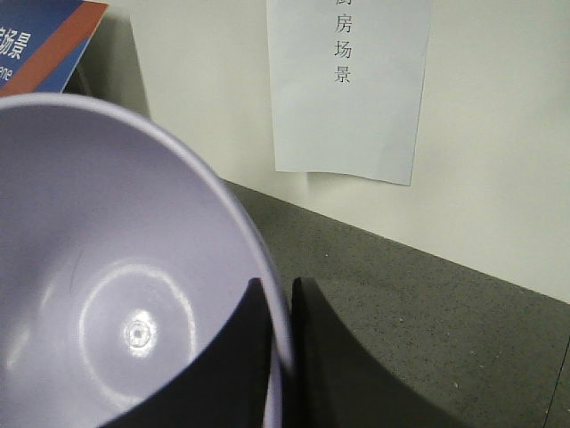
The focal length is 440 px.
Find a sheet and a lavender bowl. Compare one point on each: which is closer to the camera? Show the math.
Sheet: at (347, 85), depth: about 58.6 cm
Lavender bowl: at (108, 295), depth: about 16.1 cm
Comparison: 16.1 < 58.6
Closer: lavender bowl
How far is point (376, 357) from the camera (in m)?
0.55
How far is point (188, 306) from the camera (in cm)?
15.7
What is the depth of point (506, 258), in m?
0.60
